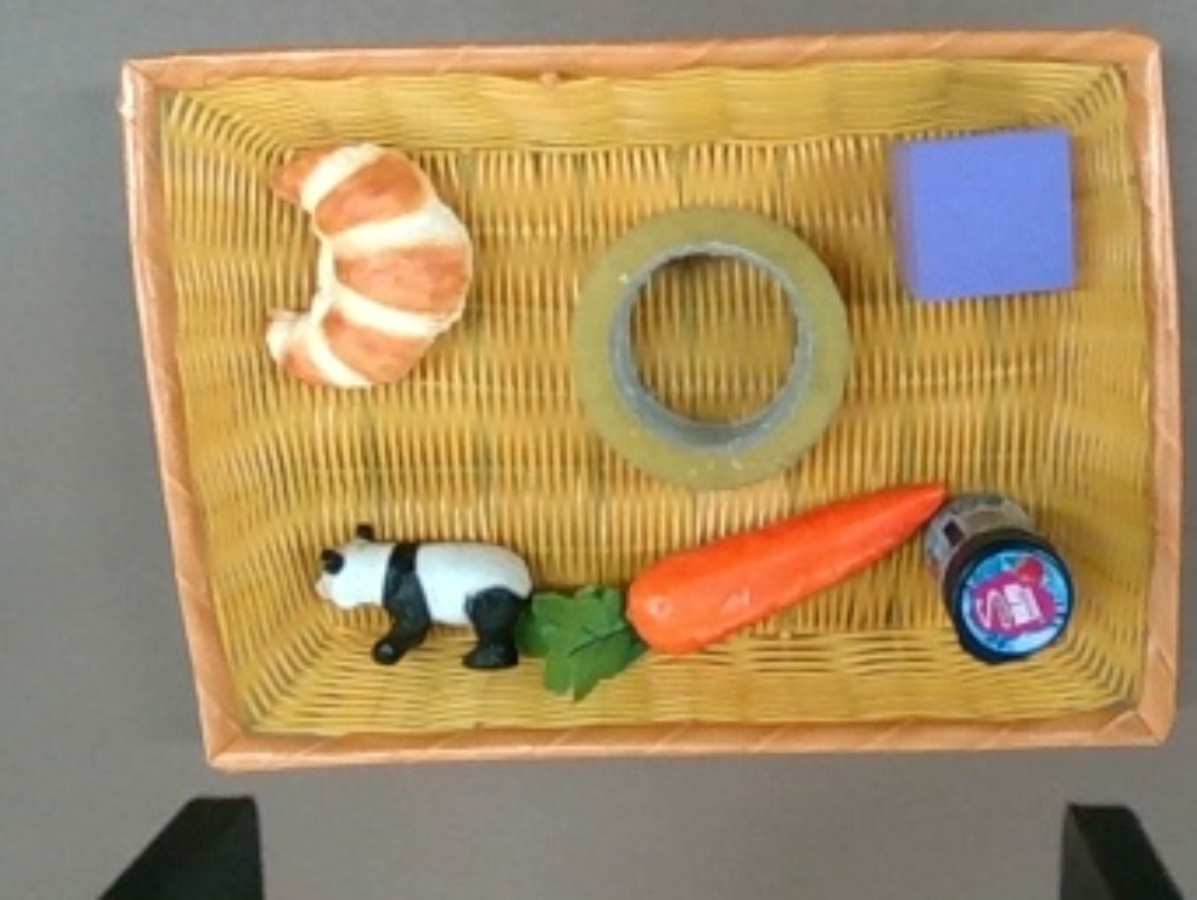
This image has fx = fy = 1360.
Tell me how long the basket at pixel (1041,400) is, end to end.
around 396 mm
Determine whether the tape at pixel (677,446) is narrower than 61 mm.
no
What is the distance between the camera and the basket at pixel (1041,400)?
It's 585 mm away.
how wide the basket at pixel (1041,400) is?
I'd put it at 278 mm.
